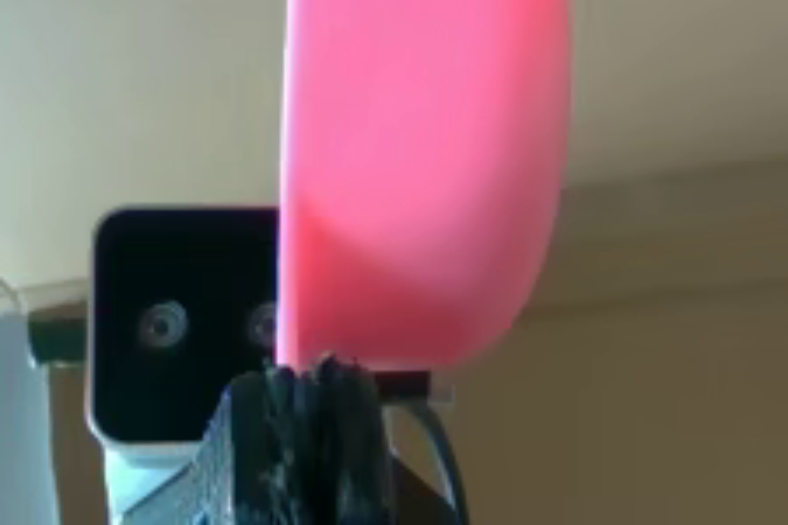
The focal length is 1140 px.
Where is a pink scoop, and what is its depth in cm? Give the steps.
Position in the image: (425, 68)
Edges: (284, 91), (567, 102)
Size in the image = sqrt((567 - 284)**2 + (102 - 91)**2) = 283 px
Actual size ~ 3.2 cm
Depth = focal length * actual size / size in the image = 1140 * 3.2 / 283 = 12.9 cm
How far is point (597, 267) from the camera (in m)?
0.990
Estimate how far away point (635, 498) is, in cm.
95.4
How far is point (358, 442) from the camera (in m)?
0.091
